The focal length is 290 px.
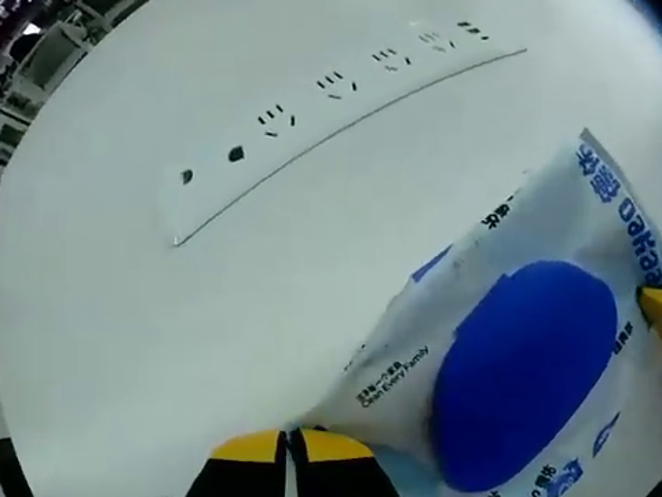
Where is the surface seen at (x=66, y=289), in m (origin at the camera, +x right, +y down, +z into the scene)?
(-0.237, 0.026, 0.181)

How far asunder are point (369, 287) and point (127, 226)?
175 millimetres

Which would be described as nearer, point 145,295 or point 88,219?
point 145,295

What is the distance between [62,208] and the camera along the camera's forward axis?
21.3 cm

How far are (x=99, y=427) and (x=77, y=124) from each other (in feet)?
1.23

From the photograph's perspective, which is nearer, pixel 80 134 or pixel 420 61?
pixel 420 61

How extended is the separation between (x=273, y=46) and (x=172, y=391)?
0.26m

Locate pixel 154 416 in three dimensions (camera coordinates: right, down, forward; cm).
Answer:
(-10.8, 10.1, 13.4)

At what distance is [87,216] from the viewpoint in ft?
0.64

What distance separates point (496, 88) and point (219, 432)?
27.2 cm

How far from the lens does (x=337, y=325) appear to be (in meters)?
0.13

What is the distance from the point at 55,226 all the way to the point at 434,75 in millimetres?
373

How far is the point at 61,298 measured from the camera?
7.15 inches

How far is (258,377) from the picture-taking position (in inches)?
5.15

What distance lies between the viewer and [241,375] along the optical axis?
0.13 m

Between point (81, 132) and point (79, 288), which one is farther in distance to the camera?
point (81, 132)

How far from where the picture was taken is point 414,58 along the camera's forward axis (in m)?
0.17

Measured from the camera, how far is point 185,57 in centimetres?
22.5

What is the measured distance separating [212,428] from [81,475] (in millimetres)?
202

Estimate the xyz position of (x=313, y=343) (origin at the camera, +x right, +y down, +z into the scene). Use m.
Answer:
(-0.008, 0.044, 0.132)

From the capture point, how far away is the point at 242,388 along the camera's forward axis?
0.13 m
